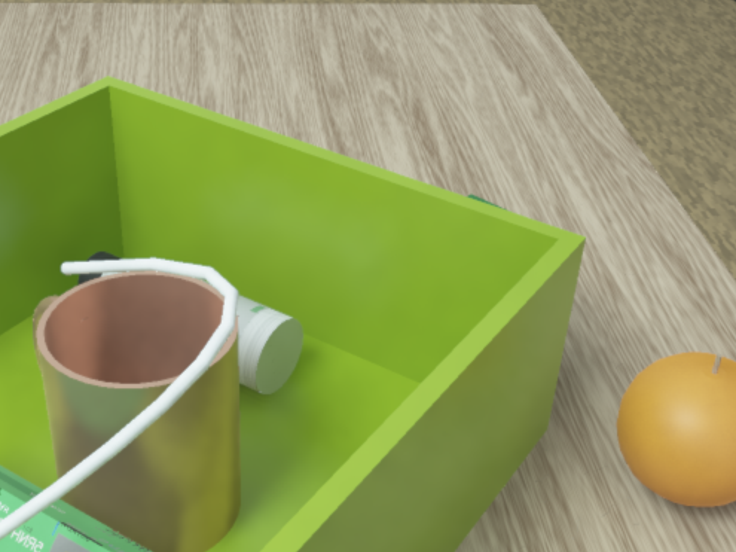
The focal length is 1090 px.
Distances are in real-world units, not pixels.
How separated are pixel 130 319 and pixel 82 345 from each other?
2.5 cm

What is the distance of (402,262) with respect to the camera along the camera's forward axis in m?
0.572

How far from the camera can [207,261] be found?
653 mm

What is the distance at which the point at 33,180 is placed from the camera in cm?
60.2

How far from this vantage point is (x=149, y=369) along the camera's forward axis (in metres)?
0.523

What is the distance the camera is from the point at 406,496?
419 mm

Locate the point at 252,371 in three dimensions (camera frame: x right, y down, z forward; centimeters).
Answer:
(-6.0, 5.0, 56.6)

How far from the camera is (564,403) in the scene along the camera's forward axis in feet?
1.973

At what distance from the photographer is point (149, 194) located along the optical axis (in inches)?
25.75

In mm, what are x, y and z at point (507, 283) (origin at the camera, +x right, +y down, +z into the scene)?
(69, 4, 541)

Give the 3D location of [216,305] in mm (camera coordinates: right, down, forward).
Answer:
(-68, 13, 486)

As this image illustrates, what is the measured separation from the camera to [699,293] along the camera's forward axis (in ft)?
2.300

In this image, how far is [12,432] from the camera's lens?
553mm
